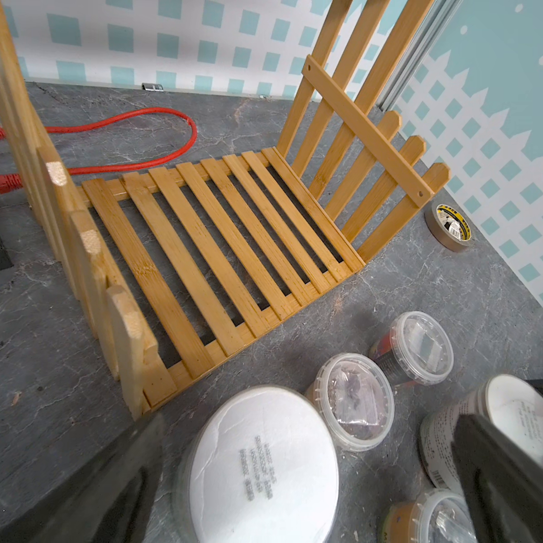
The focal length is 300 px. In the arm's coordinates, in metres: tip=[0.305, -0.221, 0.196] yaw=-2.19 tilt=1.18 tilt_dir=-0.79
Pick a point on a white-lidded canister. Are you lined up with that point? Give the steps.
White-lidded canister: at (257, 473)
Going straight down, the gripper lands at: (241, 468)
Gap right in the image ~ 0.008 m
Gap up in the image ~ -0.001 m
Image right, in the arm's axes = (cos(yaw), sin(yaw)) = (cos(-2.19), sin(-2.19)) = (-0.580, -0.814)
Image up, in the arm's axes = (-sin(yaw), cos(yaw)) = (0.814, -0.580)
Move = gap right * image right + gap up * image up = 0.008 * (-0.580, -0.814) + (-0.001) * (0.814, -0.580) = (-0.005, -0.006) m
Target = tip + move = (0.305, -0.221) + (-0.005, -0.006) = (0.300, -0.227) m
Distance to move = sqrt((-0.005)**2 + (-0.006)**2) = 0.008 m
Lined up (within 0.02 m)? 0.008 < 0.02, so yes
